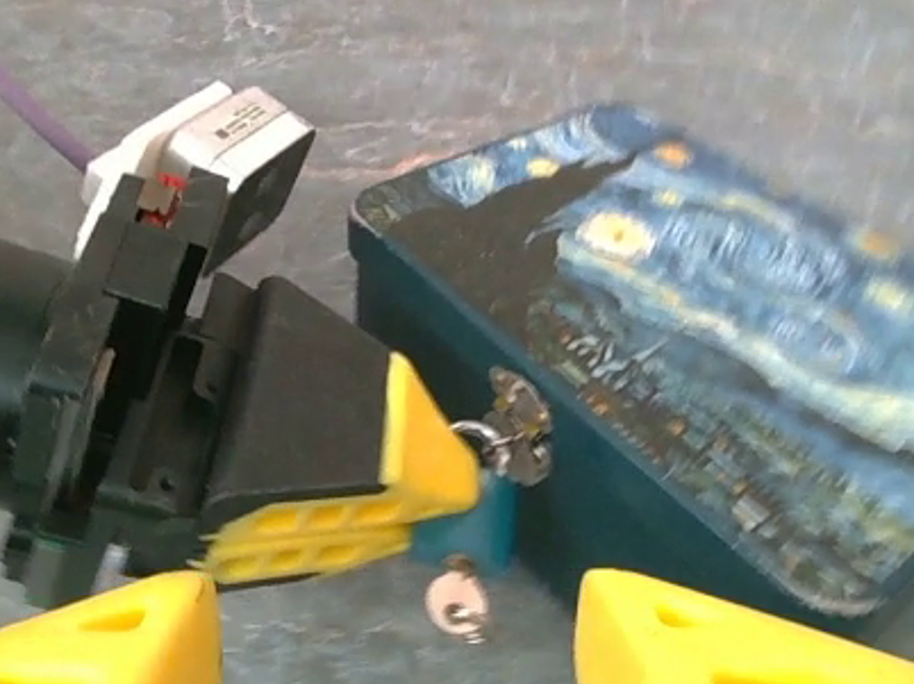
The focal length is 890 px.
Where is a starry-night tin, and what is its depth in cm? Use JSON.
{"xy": [792, 412], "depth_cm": 21.9}
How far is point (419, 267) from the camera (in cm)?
25.5
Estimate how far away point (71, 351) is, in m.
0.151
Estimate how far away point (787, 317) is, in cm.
24.2
